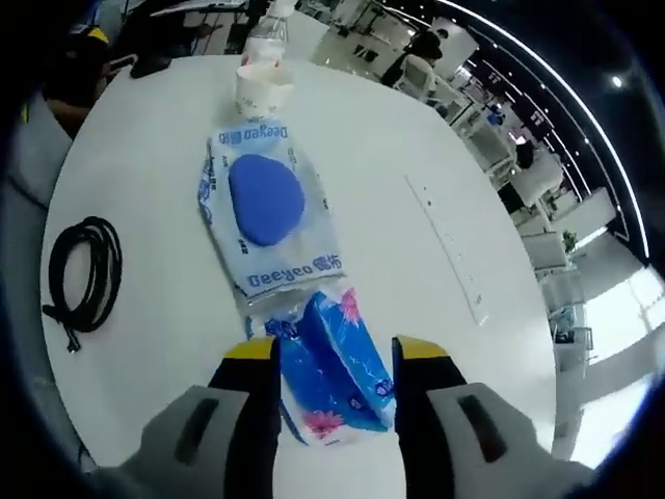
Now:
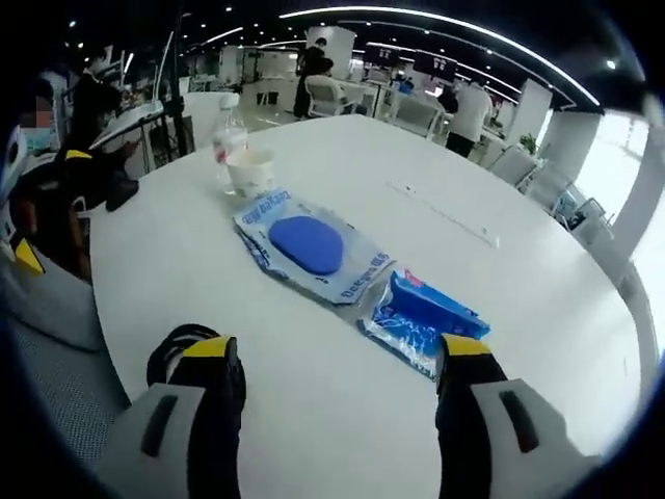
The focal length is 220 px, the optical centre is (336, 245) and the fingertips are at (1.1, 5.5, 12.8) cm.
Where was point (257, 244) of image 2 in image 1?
[211, 169]
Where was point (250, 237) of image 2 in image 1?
[212, 158]
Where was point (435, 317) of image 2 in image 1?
[338, 373]
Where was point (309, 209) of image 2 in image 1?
[296, 159]
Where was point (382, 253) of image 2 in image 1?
[337, 257]
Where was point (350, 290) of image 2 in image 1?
[260, 278]
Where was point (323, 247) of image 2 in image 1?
[275, 210]
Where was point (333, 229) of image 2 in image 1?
[302, 195]
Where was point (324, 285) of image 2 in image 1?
[240, 254]
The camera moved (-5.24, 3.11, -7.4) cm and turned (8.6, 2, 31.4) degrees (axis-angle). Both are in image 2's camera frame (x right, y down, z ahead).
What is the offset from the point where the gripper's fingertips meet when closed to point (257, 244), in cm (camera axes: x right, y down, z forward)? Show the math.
In image 1: (211, 169)
Lens distortion: too large to triangulate
Depth ≈ 27.4 cm
Right of the camera ≈ -10.3 cm
Down from the camera ≈ 0.0 cm
Offset = (right, down, depth) - fingertips = (-10.3, 0.0, 27.4) - (1.1, 5.5, 12.8) = (-11.4, -5.5, 14.6) cm
Between the fingers? no
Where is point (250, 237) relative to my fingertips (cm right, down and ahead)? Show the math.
In image 1: (212, 158)
Lens distortion: too large to triangulate
Depth ≈ 28.0 cm
Right of the camera ≈ -11.5 cm
Down from the camera ≈ -1.0 cm
Offset = (right, down, depth) - fingertips = (-11.5, -1.0, 28.0) - (1.1, 5.5, 12.8) = (-12.6, -6.5, 15.2) cm
Between the fingers? no
